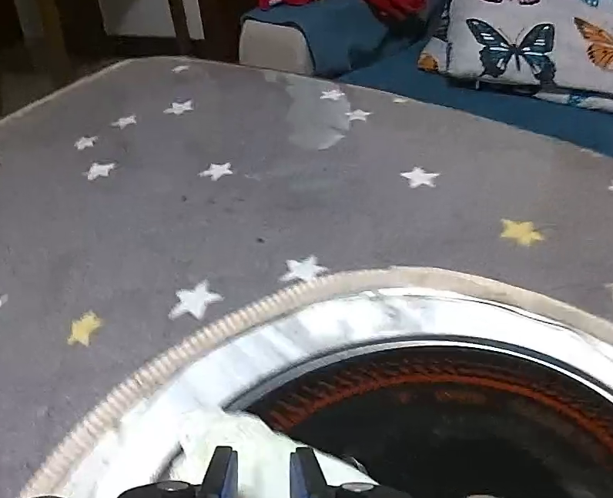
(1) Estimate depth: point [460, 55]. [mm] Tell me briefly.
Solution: Its depth is about 1341 millimetres.
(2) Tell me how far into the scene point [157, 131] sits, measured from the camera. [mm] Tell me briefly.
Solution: About 481 millimetres from the camera.
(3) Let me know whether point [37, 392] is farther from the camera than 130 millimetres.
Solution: Yes
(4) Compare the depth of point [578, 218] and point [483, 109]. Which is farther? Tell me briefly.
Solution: My answer is point [483, 109].
